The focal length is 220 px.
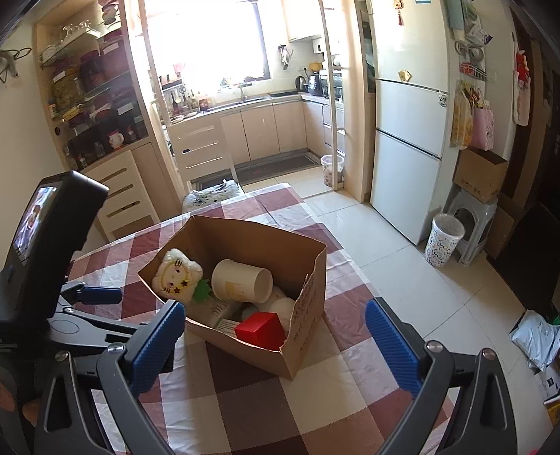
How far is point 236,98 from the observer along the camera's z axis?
251.8 centimetres

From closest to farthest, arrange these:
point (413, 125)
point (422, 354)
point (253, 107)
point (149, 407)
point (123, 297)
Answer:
point (422, 354) < point (149, 407) < point (123, 297) < point (413, 125) < point (253, 107)

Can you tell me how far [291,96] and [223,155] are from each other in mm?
1490

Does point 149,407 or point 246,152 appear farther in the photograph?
point 246,152

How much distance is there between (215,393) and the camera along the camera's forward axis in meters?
0.27

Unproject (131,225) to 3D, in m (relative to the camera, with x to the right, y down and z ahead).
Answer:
(-0.884, -0.021, 1.129)

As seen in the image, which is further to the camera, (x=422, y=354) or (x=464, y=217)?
(x=464, y=217)

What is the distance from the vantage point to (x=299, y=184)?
216.5cm

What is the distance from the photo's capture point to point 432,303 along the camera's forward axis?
1019mm

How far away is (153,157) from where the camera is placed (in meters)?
1.10

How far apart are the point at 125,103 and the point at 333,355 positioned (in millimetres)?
1446

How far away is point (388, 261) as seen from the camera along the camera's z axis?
51.66 inches

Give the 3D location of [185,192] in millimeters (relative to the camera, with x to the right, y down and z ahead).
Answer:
(-656, -248, 1456)

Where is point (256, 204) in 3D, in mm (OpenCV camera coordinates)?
(-68, -69, 656)

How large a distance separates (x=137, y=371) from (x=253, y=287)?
0.25 m

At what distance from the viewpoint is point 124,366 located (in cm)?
5.7

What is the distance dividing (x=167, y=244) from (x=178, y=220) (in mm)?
373

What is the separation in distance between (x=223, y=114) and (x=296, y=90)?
109.2 centimetres

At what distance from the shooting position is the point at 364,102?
1.29 metres

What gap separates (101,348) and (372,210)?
1870 millimetres

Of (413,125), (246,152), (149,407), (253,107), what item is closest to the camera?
(149,407)

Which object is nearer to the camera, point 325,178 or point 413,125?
point 413,125

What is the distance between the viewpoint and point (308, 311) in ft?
0.90
